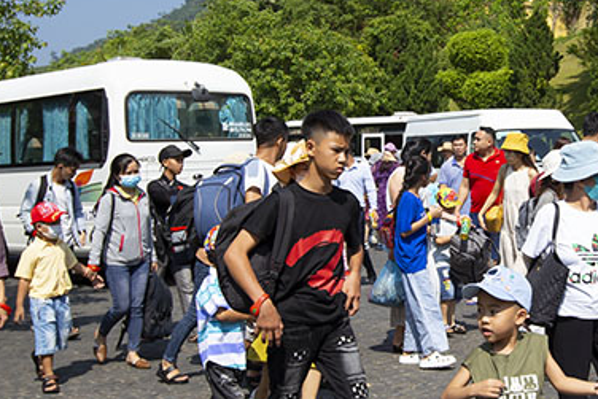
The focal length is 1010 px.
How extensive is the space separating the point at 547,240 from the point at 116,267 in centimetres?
457

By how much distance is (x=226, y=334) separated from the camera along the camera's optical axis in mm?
6035

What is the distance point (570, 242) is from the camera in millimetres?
4927

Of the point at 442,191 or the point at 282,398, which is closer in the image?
the point at 282,398

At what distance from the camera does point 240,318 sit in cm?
484

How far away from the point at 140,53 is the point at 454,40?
115ft

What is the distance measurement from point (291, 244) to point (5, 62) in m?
33.3

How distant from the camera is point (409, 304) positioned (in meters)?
8.34

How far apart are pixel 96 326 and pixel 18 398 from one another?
133 inches

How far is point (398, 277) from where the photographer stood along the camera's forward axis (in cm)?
842

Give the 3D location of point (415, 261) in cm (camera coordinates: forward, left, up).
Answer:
(815, -95, -50)

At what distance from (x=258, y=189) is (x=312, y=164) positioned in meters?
1.74

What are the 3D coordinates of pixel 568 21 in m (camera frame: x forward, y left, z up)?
(62.93, -17.13, 11.40)

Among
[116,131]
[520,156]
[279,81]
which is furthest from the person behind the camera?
[279,81]

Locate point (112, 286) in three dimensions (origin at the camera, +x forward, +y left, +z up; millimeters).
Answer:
(8780, 1530, -729)

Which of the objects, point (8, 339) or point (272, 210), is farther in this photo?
point (8, 339)

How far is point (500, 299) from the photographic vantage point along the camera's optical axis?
3.65 metres

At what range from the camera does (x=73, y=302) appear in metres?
13.6

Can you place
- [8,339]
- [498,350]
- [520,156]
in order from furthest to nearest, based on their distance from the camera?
[8,339] > [520,156] > [498,350]

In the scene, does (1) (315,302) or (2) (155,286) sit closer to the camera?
(1) (315,302)

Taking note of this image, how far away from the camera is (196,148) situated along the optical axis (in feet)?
56.3

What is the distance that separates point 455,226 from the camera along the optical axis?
9132mm

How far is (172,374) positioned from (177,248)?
103 cm
